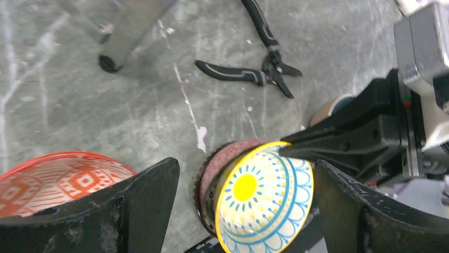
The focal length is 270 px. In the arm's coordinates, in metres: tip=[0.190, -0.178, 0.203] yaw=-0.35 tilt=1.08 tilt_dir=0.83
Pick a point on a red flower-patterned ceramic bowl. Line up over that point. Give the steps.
Red flower-patterned ceramic bowl: pixel (58, 177)
Spot straight below the gripper: (151, 154)
Offset right in the image ≈ -0.085 m
Offset up in the image ≈ -0.017 m
Image right, in the arm's axes = (cos(yaw), sin(yaw)) = (cos(-0.35), sin(-0.35)) = (0.939, -0.343)
Image up, in the arm's axes = (-sin(yaw), cos(yaw)) = (0.343, 0.939)
Move = offset right × image right + offset up × image up = -0.085 × (0.939, -0.343) + (-0.017) × (0.343, 0.939) = (-0.086, 0.013) m
Goal = tip + move = (0.190, -0.178) + (-0.086, 0.013) = (0.104, -0.165) m
Distance to move = √((-0.086)² + 0.013²) = 0.087 m
Already lined up (within 0.02 m)? 0.087 ≥ 0.02, so no
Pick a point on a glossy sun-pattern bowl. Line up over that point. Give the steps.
Glossy sun-pattern bowl: pixel (263, 200)
Spot straight below the gripper: (151, 154)
Offset right in the image ≈ 0.110 m
Offset up in the image ≈ -0.051 m
Image right, in the arm's axes = (cos(yaw), sin(yaw)) = (cos(-0.35), sin(-0.35)) = (0.939, -0.343)
Image up, in the arm's axes = (-sin(yaw), cos(yaw)) = (0.343, 0.939)
Move = offset right × image right + offset up × image up = 0.110 × (0.939, -0.343) + (-0.051) × (0.343, 0.939) = (0.086, -0.086) m
Goal = tip + move = (0.190, -0.178) + (0.086, -0.086) = (0.276, -0.264) m
Distance to move = √(0.086² + (-0.086)²) = 0.122 m
Already lined up (within 0.02 m)? 0.122 ≥ 0.02, so no
